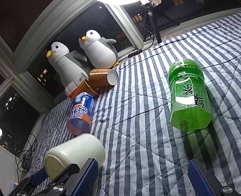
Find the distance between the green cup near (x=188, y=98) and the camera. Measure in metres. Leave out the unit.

0.173

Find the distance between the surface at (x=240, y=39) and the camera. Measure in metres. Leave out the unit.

0.270

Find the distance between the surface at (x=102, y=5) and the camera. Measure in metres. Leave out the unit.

0.566

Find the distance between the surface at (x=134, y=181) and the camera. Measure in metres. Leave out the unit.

0.191

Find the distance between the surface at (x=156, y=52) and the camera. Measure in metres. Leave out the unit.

0.471

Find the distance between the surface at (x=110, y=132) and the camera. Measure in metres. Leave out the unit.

0.314

